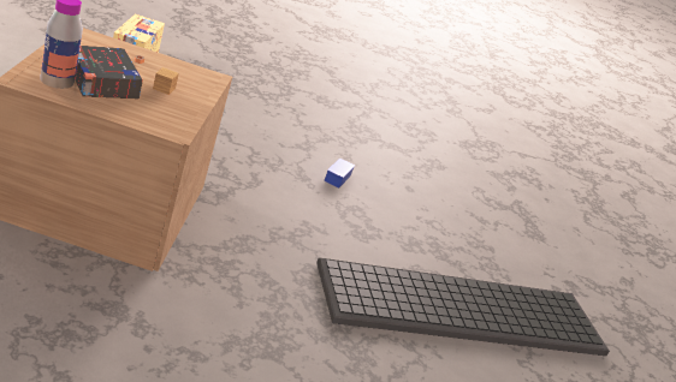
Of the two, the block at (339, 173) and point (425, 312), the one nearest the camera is point (425, 312).
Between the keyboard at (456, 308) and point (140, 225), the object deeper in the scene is the keyboard at (456, 308).
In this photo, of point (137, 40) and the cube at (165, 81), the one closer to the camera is the cube at (165, 81).
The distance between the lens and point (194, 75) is 1.16 m.
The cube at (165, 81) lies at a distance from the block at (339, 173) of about 0.43 m.
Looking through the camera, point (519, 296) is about 1.28 m away.
